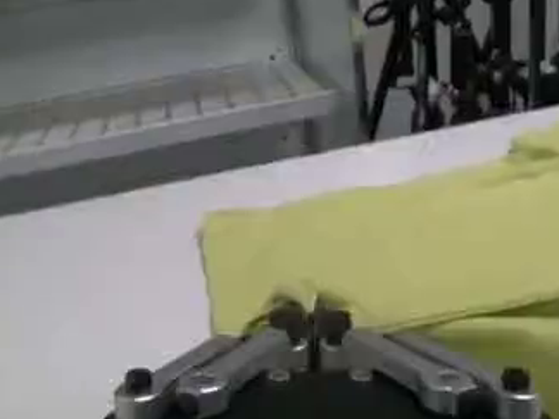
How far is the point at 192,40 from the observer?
4.211ft

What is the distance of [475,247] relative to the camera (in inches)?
14.67

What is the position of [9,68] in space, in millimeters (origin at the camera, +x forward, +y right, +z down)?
(1237, -598, -314)

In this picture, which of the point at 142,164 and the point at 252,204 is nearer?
the point at 252,204

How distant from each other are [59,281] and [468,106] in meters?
0.904

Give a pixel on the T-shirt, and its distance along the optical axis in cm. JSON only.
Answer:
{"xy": [532, 252], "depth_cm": 35.1}

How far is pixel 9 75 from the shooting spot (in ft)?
4.073

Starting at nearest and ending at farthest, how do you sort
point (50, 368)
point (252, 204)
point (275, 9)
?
point (50, 368) < point (252, 204) < point (275, 9)

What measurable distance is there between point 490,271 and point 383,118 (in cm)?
112.6

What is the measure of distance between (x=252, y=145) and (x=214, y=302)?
3.327ft

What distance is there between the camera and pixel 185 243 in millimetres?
438

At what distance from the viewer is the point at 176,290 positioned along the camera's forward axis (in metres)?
0.380

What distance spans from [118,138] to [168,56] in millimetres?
403

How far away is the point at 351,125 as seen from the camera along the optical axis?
990 millimetres

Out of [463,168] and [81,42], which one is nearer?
[463,168]

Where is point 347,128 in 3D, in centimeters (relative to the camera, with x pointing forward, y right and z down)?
(101.6, 12.2, -14.6)

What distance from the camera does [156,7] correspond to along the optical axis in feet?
4.084

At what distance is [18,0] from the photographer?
46.90 inches
